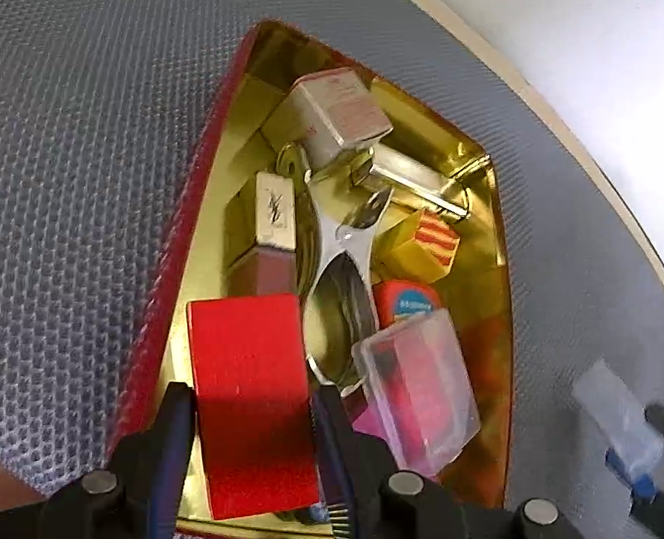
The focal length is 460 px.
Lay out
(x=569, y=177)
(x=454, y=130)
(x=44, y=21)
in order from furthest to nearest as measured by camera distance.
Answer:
(x=569, y=177) → (x=454, y=130) → (x=44, y=21)

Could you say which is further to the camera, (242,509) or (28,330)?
(28,330)

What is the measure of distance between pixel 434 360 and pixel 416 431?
0.112 feet

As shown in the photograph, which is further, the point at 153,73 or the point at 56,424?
the point at 153,73

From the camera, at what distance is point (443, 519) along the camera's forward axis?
6.7 centimetres

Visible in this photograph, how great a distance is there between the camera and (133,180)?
199 millimetres

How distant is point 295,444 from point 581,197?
0.50 metres

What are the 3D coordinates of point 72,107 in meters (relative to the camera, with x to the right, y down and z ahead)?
(-0.128, -0.084, 0.193)

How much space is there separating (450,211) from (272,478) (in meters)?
0.22

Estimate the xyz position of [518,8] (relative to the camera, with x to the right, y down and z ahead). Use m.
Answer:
(0.244, -0.315, 0.464)

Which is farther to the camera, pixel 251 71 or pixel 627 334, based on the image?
pixel 627 334

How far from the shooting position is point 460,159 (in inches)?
11.59

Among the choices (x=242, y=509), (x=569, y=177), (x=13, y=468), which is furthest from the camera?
(x=569, y=177)

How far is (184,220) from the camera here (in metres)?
0.15

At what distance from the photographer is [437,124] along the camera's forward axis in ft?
0.89

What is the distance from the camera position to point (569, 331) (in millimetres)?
364

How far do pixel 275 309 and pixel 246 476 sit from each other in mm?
42

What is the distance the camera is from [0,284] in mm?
151

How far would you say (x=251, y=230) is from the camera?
200mm

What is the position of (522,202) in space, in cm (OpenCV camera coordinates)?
(17.5, -6.0, 38.9)

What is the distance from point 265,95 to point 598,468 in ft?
1.33

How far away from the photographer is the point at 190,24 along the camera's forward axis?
256mm

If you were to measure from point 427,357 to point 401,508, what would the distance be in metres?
0.14
